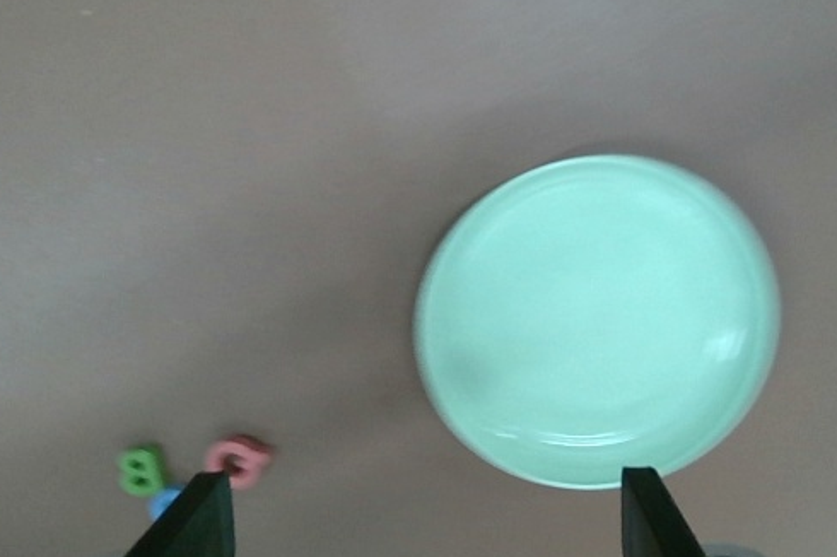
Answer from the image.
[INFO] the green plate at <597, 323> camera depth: 393 millimetres
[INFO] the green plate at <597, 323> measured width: 202 millimetres
